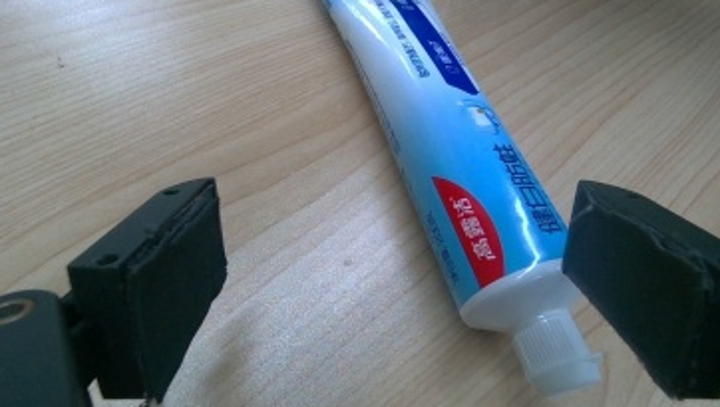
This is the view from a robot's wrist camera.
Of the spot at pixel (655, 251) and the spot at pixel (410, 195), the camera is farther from the spot at pixel (410, 195).
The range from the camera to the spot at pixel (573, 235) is 90 millimetres.
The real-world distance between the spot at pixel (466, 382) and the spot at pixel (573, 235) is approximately 59 millimetres.
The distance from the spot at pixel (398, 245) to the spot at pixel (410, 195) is 17 millimetres.
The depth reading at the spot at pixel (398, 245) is 147 millimetres.
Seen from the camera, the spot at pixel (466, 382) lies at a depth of 125 millimetres.
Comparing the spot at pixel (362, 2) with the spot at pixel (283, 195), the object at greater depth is the spot at pixel (362, 2).
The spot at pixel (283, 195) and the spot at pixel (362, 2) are 93 millimetres apart.
